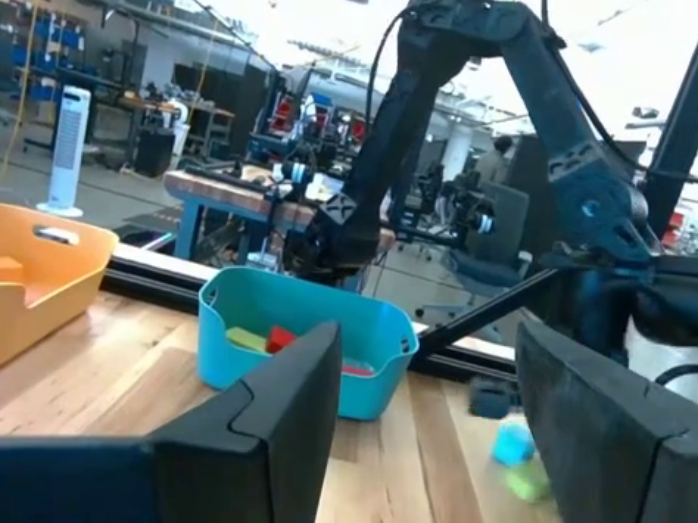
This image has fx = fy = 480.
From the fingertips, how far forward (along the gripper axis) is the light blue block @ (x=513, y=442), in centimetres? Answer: ~26 cm
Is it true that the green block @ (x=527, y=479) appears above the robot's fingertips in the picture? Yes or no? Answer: No
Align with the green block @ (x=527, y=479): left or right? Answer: Right
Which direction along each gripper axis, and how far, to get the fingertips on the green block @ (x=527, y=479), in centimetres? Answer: 11 cm right; 27 cm down; 23 cm forward
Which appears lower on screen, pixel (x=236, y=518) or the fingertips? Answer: Pixel (x=236, y=518)
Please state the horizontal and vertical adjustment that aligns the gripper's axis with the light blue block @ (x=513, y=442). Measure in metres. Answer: 0.10 m right; 0.26 m down
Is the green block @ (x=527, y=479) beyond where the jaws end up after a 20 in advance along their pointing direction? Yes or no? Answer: No
